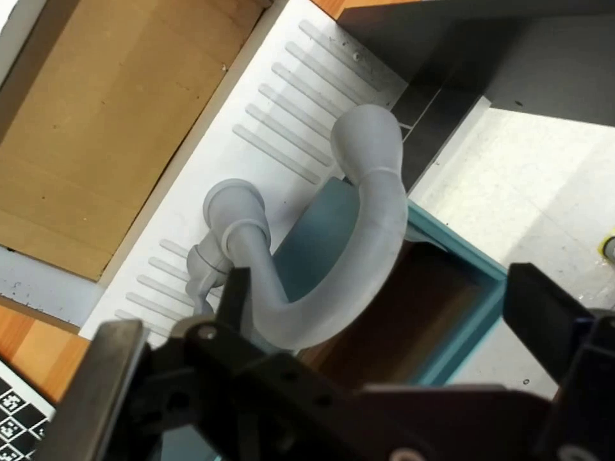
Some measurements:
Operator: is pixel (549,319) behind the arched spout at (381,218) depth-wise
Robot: No
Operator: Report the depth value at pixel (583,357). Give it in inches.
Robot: Around 3.8 in
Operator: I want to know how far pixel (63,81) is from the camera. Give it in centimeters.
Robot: Around 41.3 cm
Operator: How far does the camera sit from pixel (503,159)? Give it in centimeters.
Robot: Around 103.1 cm
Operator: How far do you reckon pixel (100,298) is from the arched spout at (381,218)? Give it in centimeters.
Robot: Around 30.0 cm
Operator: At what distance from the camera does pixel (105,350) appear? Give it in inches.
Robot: Around 4.1 in
